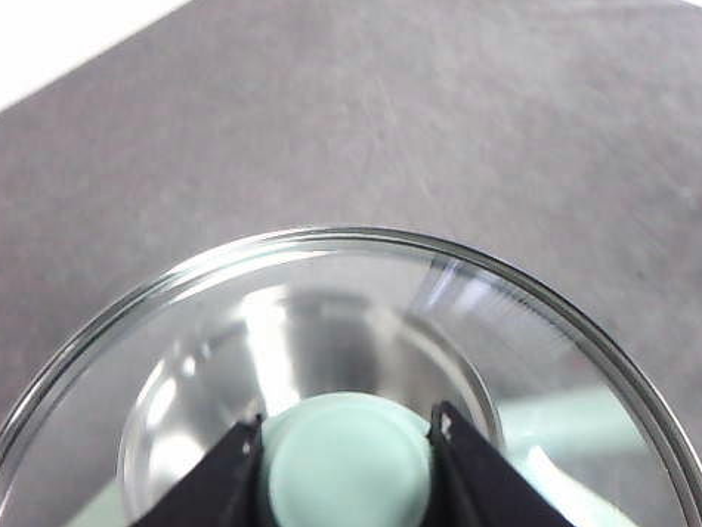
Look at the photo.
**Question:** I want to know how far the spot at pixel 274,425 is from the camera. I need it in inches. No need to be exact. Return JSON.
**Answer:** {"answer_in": 4}

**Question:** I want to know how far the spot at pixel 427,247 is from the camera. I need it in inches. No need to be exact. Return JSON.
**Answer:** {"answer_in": 7}

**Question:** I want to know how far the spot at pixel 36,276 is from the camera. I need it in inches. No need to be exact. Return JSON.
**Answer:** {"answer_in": 19}

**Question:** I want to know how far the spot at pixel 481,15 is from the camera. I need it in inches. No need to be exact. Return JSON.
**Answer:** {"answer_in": 28}

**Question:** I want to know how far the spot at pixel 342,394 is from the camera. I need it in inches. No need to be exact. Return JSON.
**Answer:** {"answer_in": 4}

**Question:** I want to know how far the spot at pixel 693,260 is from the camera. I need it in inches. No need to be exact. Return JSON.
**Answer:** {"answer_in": 20}

